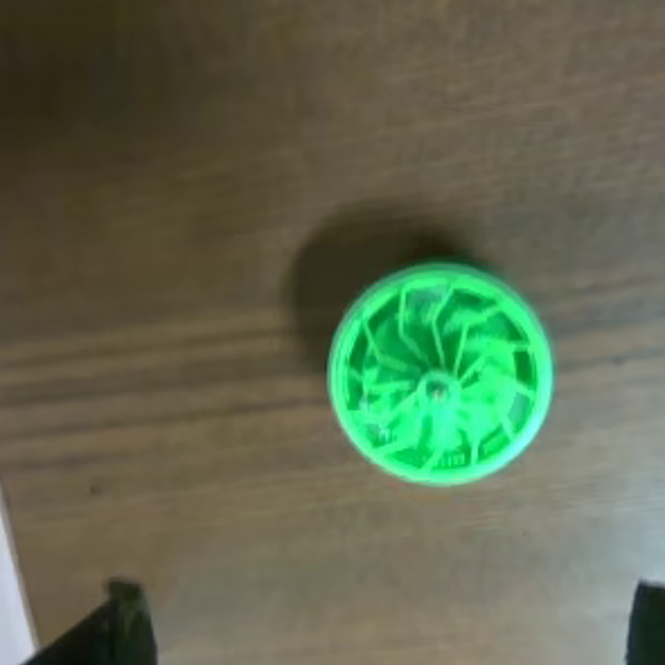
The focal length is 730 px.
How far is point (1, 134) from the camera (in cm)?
19.2
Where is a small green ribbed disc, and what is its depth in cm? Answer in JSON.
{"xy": [440, 361], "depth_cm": 16.7}
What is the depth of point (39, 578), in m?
0.218
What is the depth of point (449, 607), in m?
0.208
